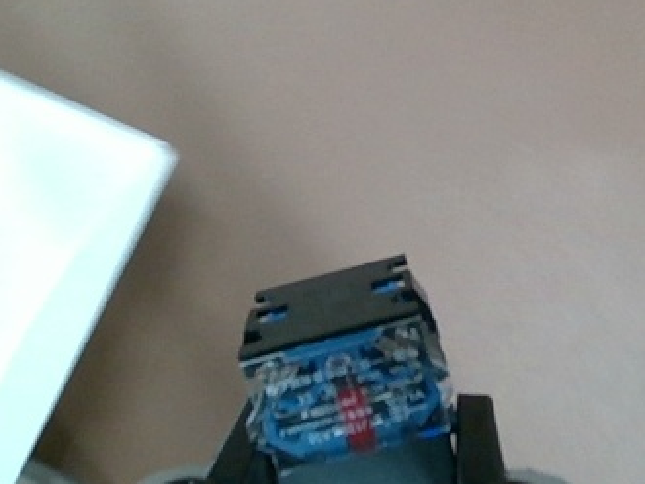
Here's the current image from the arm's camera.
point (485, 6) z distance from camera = 18.5 inches
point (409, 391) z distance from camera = 5.3 inches
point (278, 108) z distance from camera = 19.1 inches
